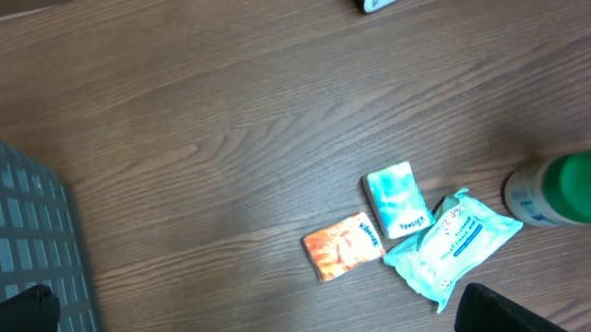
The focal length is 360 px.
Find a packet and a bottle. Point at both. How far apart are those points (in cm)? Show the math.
Packet: at (445, 250), depth ≈ 36.7 cm
Bottle: at (548, 189), depth ≈ 32.8 cm
Offset across the image ≈ 10.0 cm
Depth offset = 36.7 - 32.8 = 3.9 cm
Distance = sqrt(offset across the image^2 + depth offset^2) = sqrt(10.0^2 + 3.9^2) = 10.7 cm
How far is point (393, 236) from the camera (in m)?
0.374
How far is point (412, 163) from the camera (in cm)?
41.2
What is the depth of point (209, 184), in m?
0.432
